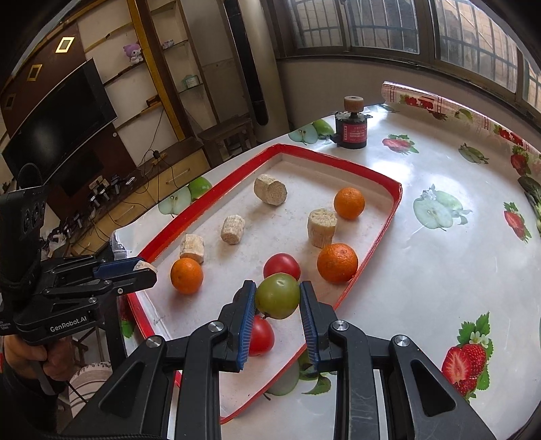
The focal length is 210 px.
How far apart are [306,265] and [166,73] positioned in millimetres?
1998

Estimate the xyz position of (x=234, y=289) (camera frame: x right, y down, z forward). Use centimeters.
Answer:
(-4.1, 5.6, 19.7)

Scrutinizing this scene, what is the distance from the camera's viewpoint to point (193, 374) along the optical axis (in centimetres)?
4.9

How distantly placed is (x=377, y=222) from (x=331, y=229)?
0.072 metres

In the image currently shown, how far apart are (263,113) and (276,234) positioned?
1838 mm

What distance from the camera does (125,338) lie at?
0.154 metres

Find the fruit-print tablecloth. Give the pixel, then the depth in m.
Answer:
[439, 237], 0.186 m

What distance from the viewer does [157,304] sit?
0.654ft

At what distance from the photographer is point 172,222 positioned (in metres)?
0.236

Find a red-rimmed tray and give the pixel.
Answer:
[389, 216]

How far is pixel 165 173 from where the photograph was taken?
1470mm

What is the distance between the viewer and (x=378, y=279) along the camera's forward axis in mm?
177

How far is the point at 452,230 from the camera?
18.6 cm

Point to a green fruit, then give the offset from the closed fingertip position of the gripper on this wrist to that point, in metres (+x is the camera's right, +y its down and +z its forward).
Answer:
[277,295], offset (0.000, -0.002, -0.018)

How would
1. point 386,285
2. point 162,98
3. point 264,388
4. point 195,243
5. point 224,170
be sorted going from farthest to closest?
point 162,98 → point 224,170 → point 195,243 → point 386,285 → point 264,388

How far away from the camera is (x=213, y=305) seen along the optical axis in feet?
0.623

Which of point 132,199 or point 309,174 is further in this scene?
point 132,199

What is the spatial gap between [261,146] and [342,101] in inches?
57.82

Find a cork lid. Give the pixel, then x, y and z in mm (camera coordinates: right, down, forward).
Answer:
(353, 104), at (124, -206, 269)

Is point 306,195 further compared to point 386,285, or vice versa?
point 306,195

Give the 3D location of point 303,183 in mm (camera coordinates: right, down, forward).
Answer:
(38, -68, 280)
